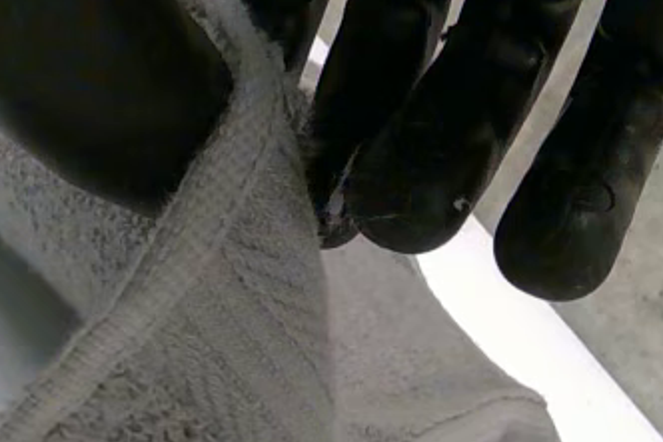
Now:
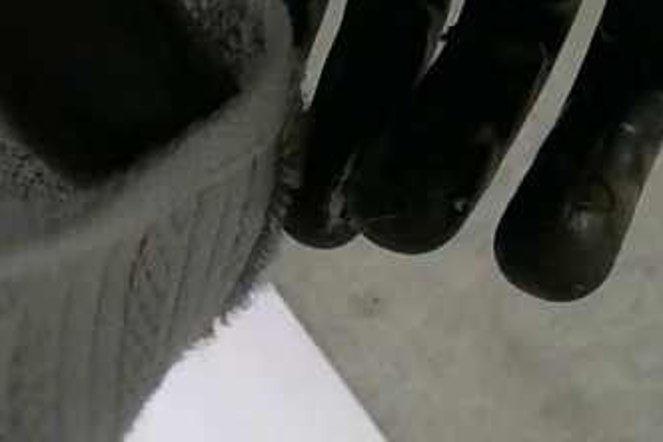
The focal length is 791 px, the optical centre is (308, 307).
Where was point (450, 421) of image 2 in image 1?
out of view
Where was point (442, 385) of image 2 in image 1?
out of view
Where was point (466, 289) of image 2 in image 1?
out of view
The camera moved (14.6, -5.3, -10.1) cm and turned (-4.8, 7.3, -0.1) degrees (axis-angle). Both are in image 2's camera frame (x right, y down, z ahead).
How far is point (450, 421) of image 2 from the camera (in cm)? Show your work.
Same point in image 1: out of view, so can't triangulate
Estimated depth ≈ 73.9 cm
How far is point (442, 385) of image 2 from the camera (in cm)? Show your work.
Same point in image 1: out of view, so can't triangulate
Estimated depth ≈ 73.8 cm
